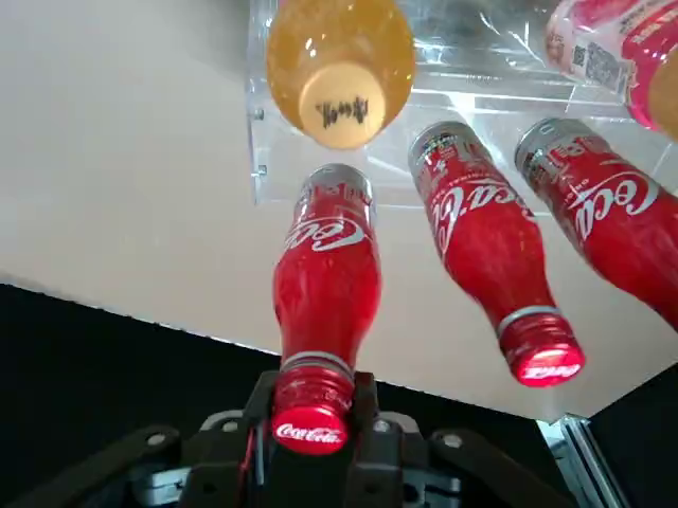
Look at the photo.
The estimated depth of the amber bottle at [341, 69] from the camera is 12.7 cm.
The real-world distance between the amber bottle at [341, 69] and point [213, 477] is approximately 11.5 cm.
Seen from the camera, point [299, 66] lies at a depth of 15.4 cm.
